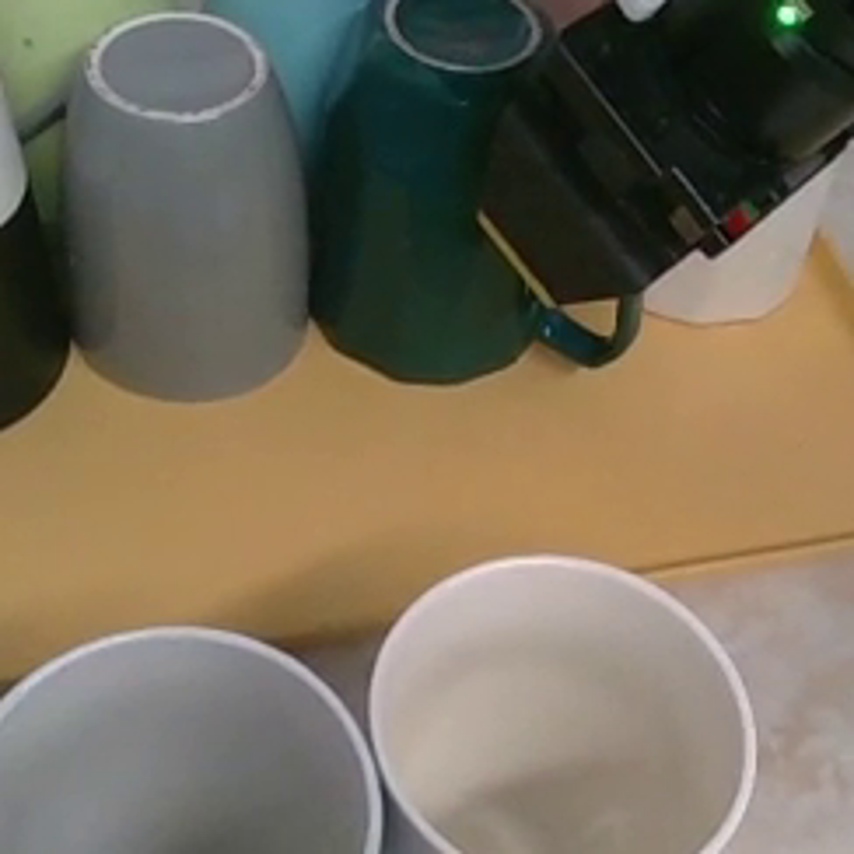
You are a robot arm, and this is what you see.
Which sideways nudge to the light blue mug at (169, 796) is the risky one with the dark green glazed mug at (418, 292) nearby, left or right from the camera's view?
[A] left
[B] right
-> [B] right
To move the plain grey mug at (183, 176) away from the middle of the image, do I slide it left or right?
[A] right
[B] left
-> [B] left
If the dark green glazed mug at (418, 292) stays put and the light blue mug at (169, 796) is nudged sideways toward it, is the light blue mug at (169, 796) nudged right or left?
[A] left
[B] right
-> [B] right
If rows were numbered upward starting from the bottom edge, which of the plain grey mug at (183, 176) or the light blue mug at (169, 796) would be in a lower-numbered row?
[A] the plain grey mug
[B] the light blue mug
-> [B] the light blue mug
